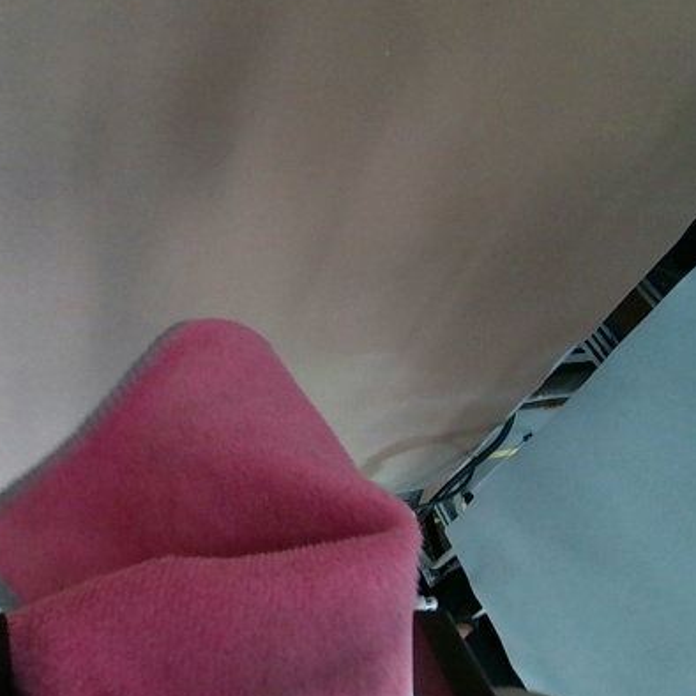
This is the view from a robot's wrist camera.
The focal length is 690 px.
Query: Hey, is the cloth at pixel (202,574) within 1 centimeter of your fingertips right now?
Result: nope
